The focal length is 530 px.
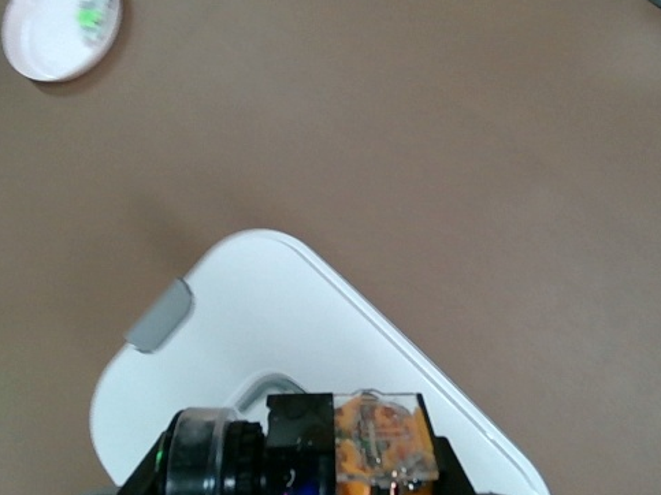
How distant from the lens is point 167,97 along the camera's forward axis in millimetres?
664

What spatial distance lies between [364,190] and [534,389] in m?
0.256

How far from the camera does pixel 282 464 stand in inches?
4.88

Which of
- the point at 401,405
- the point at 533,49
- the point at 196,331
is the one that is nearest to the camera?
the point at 401,405

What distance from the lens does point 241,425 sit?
136mm

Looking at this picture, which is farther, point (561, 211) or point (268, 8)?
point (268, 8)

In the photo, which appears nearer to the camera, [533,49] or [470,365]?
[470,365]

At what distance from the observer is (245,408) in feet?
1.295

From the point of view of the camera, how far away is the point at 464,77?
21.67 inches

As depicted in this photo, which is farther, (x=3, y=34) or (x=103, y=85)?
(x=3, y=34)

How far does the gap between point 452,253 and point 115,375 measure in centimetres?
32.2

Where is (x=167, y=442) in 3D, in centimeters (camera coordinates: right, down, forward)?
(-4.2, 5.0, 13.5)

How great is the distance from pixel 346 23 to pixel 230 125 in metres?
0.176

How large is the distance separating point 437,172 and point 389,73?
12.8cm

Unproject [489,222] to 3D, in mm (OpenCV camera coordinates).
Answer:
(155, -24, 514)

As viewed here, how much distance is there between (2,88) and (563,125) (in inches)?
29.03

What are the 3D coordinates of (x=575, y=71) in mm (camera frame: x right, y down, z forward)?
(241, -173, 516)

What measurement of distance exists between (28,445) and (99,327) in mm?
166

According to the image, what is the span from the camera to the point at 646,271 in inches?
18.20

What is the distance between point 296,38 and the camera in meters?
0.623

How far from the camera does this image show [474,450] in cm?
34.1

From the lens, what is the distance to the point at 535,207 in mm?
503

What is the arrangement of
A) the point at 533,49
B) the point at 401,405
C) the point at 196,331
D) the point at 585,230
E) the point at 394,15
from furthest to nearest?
the point at 394,15 > the point at 533,49 > the point at 585,230 > the point at 196,331 > the point at 401,405
